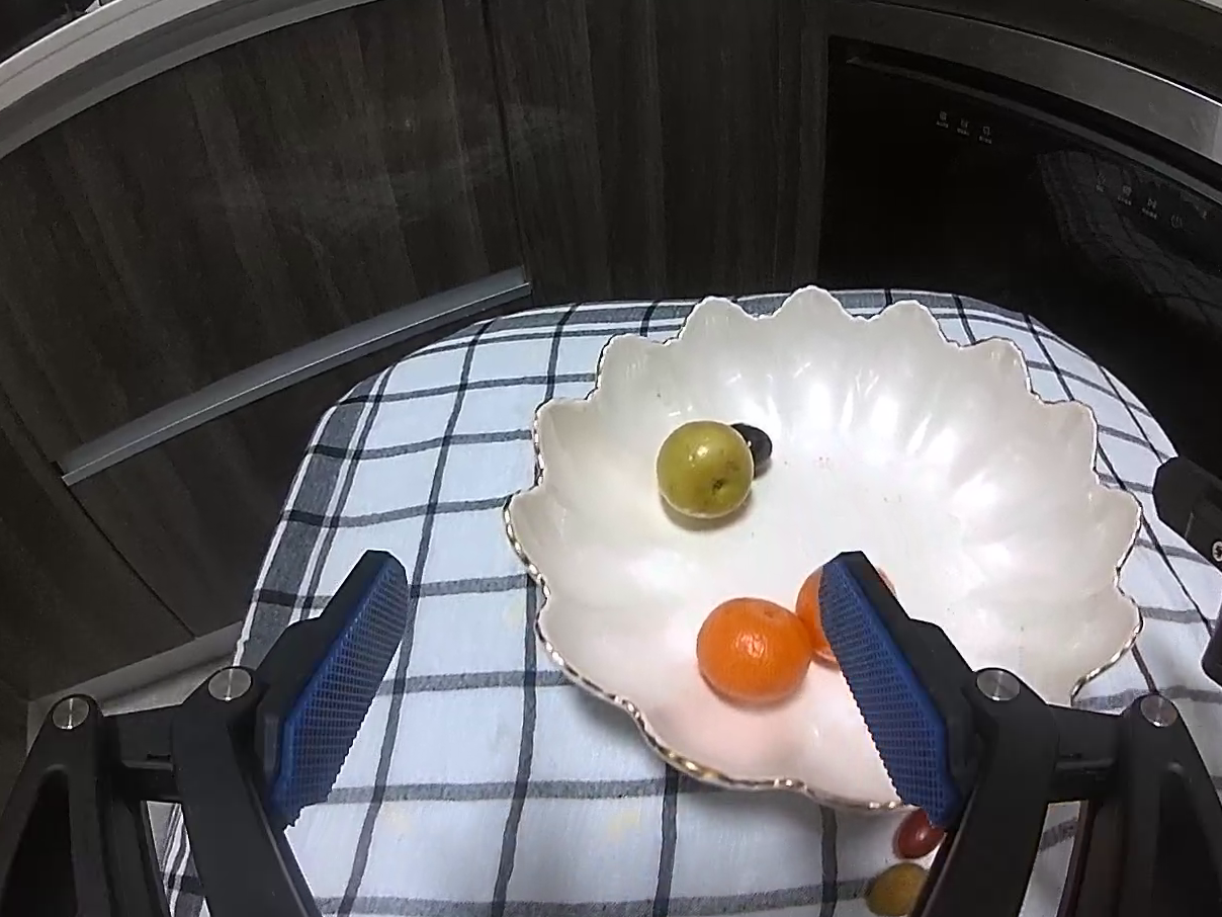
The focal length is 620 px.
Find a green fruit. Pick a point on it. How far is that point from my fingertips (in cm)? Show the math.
Where the fingertips would meet: at (612, 556), depth ~ 13.1 cm
Green fruit: at (704, 466), depth ~ 28.9 cm
Forward = object depth - fingertip depth = 28.9 - 13.1 = 15.8 cm
Right of the fingertips ~ 4.3 cm
Down from the fingertips ~ -0.1 cm
Total distance = sqrt(forward**2 + right**2 + down**2) = sqrt(15.8**2 + 4.3**2 + (-0.1)**2) = 16.4 cm
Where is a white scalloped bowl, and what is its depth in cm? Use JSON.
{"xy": [973, 435], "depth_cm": 30.7}
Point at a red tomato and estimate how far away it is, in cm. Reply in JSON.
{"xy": [915, 833], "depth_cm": 16.9}
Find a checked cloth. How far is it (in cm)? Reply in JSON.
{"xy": [439, 435], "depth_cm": 38.1}
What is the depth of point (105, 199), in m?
0.393
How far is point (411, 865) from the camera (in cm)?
18.5
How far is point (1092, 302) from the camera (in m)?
0.470
